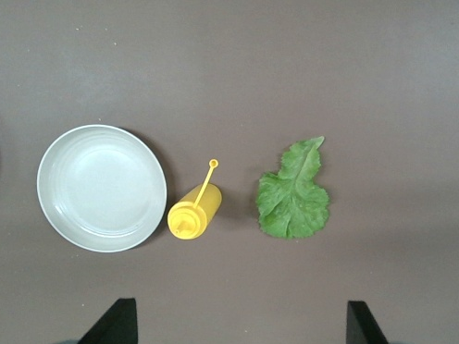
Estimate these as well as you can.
The yellow squeeze bottle is located 26.5 cm from the end effector's fingertips.
Straight-line range from the fingertips to the lettuce leaf: 39.3 cm.
